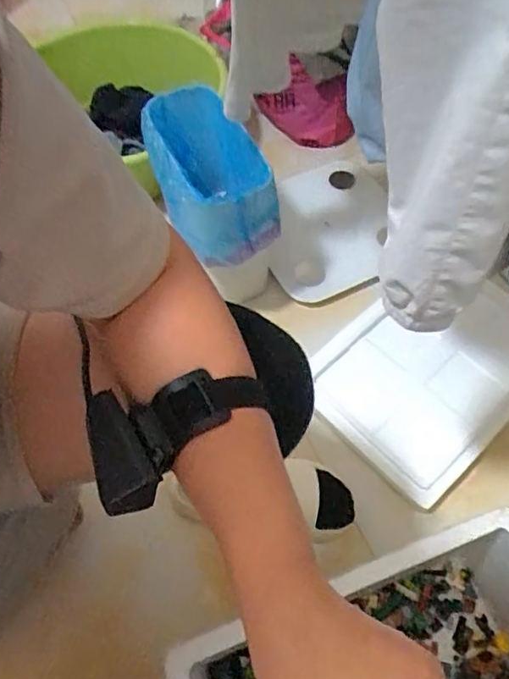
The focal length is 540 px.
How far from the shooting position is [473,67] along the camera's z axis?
0.998ft

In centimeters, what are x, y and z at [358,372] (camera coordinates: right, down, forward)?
(17.4, 5.5, 90.7)

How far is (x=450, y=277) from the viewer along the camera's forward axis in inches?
15.59

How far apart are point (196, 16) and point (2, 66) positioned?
4.576 feet

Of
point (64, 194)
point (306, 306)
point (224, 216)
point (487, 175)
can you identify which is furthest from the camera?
point (306, 306)

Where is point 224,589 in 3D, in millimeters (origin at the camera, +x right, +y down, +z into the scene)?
(-41, 340, 736)

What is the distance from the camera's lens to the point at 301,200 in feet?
3.67

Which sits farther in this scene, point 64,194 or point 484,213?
point 484,213

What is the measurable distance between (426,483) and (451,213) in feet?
1.80

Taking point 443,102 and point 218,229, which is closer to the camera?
point 443,102

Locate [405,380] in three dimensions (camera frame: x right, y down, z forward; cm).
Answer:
(25.0, 6.8, 89.7)

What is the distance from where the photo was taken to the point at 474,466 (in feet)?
2.68

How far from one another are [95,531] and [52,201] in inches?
25.08

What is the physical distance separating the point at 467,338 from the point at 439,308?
54.5cm

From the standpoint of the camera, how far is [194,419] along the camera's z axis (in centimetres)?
30.9

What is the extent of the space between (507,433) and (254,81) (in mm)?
766

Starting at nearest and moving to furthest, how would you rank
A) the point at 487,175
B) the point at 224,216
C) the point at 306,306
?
the point at 487,175
the point at 224,216
the point at 306,306

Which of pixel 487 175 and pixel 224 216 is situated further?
pixel 224 216

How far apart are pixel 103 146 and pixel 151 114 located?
0.62 m

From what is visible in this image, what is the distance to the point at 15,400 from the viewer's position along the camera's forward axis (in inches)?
17.37

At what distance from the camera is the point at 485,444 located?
2.741 feet

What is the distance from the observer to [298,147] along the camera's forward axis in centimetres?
116.6

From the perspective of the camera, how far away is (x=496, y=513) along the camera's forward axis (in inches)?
23.89
